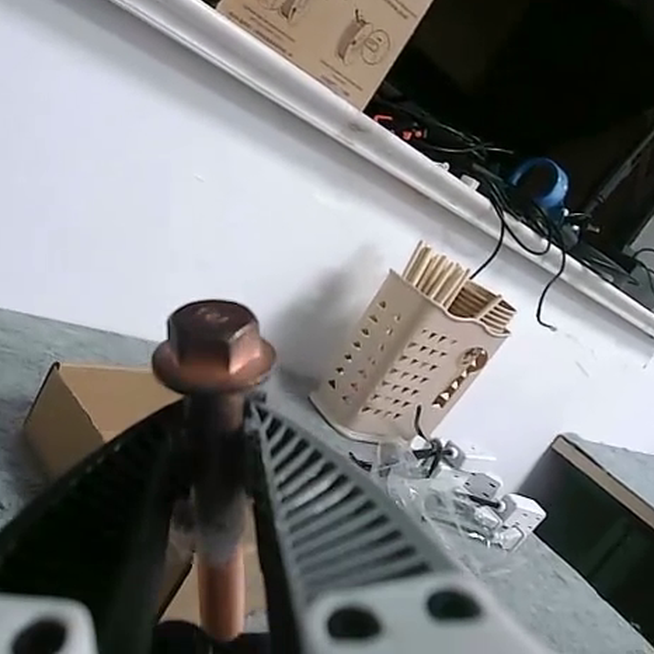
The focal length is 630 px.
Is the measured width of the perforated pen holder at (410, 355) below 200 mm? yes
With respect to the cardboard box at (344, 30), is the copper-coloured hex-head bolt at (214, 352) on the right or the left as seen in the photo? left
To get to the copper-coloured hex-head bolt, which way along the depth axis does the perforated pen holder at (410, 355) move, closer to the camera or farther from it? closer
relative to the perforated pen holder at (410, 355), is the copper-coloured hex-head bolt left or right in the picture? left
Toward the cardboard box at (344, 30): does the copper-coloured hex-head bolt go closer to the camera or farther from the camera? farther
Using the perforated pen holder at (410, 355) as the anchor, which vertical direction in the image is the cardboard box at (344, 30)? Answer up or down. up
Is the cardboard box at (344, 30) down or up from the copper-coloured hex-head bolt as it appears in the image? up
